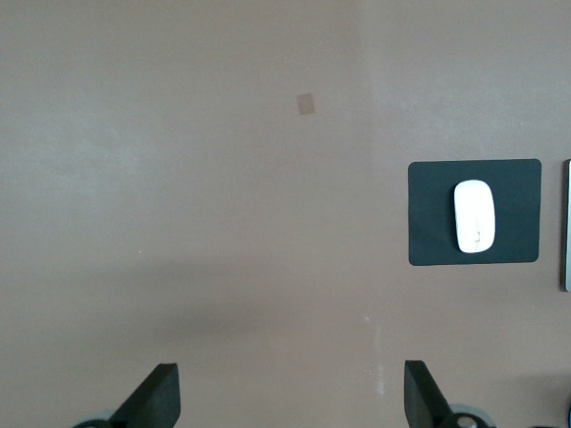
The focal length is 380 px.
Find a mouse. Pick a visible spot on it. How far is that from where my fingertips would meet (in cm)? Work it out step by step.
Where the fingertips would meet: pixel (293, 369), depth ≈ 16.4 cm
Mouse: pixel (475, 213), depth ≈ 56.7 cm
Ahead = object depth − fingertip depth = 56.7 − 16.4 = 40.3 cm
Right of the fingertips ≈ 24.6 cm
Down from the fingertips ≈ -8.0 cm
Straight-line distance = √(ahead² + right² + down²) = √(40.3² + 24.6² + (-8.0)²) = 47.9 cm
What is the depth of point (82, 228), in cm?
59.6
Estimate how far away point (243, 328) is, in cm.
61.3
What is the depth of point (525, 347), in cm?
61.6
